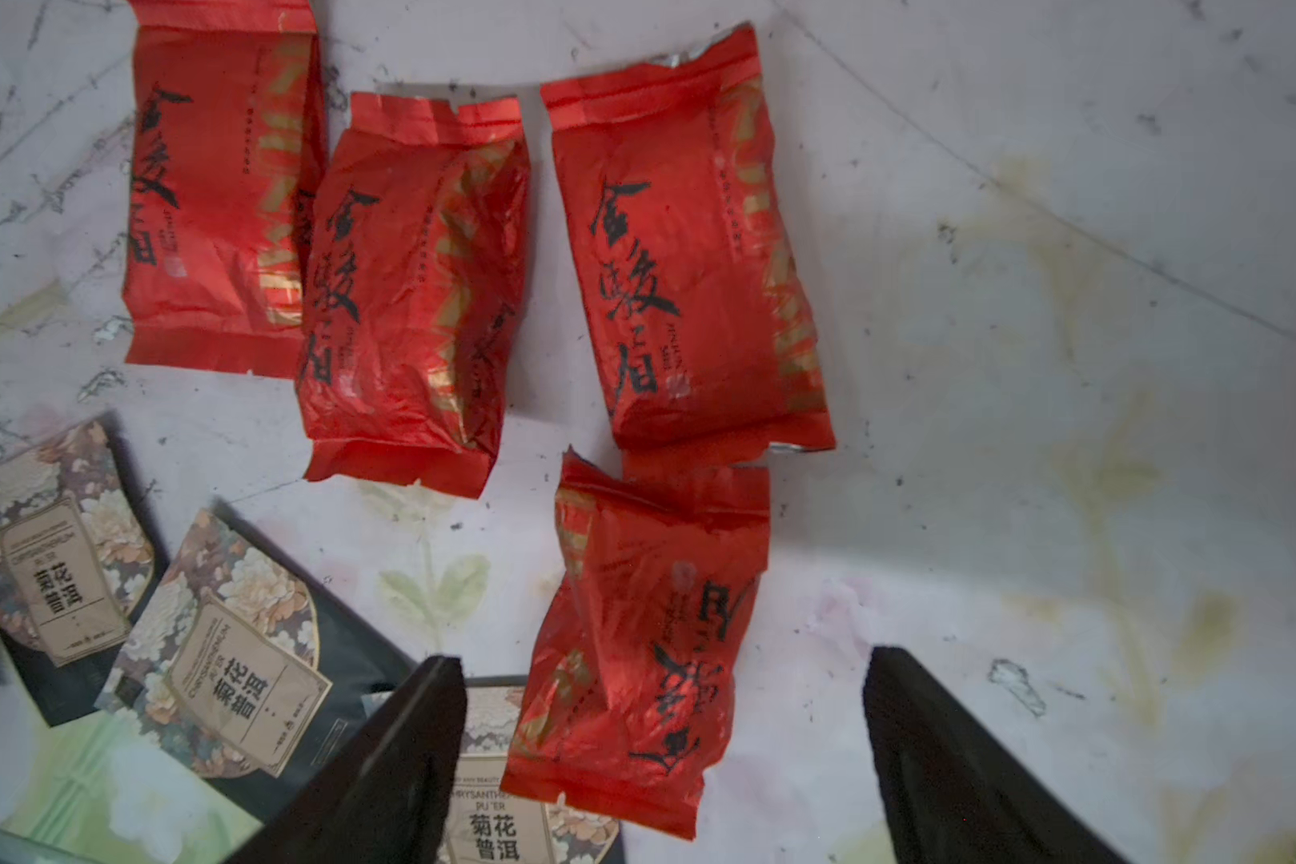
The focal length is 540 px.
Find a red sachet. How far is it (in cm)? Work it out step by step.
Position in the image: (648, 612)
Edge pixels: (608, 815), (669, 487)
Size in pixels = √((669 − 608)² + (815 − 487)²) = 334 px
Real size ≈ 8.5 cm
Distance from the camera = focal length × real size ÷ size in pixels = 540 × 8.5 ÷ 334 = 13.7 cm
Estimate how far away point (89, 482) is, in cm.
18.3
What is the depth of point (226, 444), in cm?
17.9
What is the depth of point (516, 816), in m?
0.172
